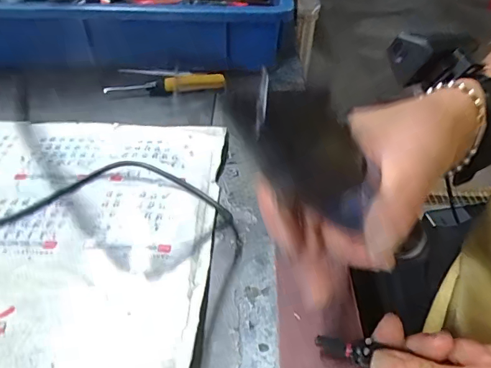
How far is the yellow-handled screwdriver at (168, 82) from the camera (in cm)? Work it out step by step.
Opposite edges: (103, 89), (224, 79)
Actual size across the line of sight ≈ 12.8 cm
Size in pixels = √((224 - 103)² + (89 - 79)²) = 121 px
Focal length ≈ 420 px
Depth = focal length × actual size / size in pixels = 420 × 12.8 / 121 = 44.4 cm
